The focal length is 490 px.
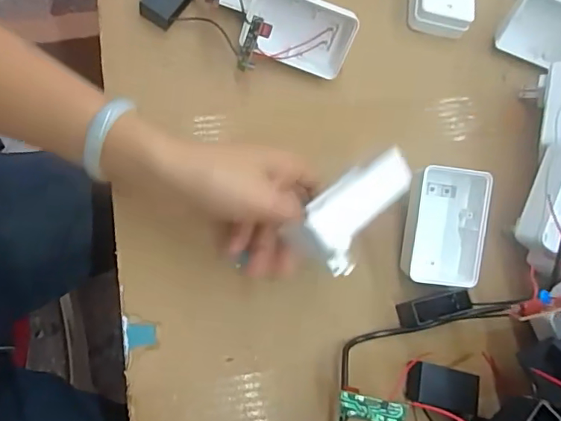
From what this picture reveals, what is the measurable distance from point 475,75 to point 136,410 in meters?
0.417

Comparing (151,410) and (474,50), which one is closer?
(151,410)

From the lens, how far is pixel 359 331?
1.259ft

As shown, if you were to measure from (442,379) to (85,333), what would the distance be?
0.848 meters

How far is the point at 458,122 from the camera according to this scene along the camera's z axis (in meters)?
0.456

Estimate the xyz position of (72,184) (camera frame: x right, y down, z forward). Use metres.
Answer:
(-0.214, -0.027, 0.488)

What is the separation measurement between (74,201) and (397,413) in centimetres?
35.7

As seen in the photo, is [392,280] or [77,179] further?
[77,179]

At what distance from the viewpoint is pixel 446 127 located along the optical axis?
17.86 inches

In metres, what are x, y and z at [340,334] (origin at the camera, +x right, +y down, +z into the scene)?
(0.045, 0.094, 0.380)

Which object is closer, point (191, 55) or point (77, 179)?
point (191, 55)

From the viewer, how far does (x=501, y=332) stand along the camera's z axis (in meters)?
0.415

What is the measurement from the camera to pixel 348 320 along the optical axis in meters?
0.383

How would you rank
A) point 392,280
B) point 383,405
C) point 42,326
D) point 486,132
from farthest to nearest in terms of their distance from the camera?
point 42,326 → point 486,132 → point 392,280 → point 383,405

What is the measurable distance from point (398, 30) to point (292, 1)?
0.123 m

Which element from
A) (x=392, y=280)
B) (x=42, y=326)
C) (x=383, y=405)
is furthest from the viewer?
(x=42, y=326)

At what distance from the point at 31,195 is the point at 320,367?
0.332m

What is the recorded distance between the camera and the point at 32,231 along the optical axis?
1.610ft

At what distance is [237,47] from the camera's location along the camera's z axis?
424 mm

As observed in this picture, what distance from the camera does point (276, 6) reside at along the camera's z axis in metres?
0.414

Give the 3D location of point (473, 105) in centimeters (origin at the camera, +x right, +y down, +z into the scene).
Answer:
(17.6, -9.6, 46.4)

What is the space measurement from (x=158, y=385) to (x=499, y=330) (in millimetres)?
274

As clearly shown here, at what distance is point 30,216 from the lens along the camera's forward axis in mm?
484
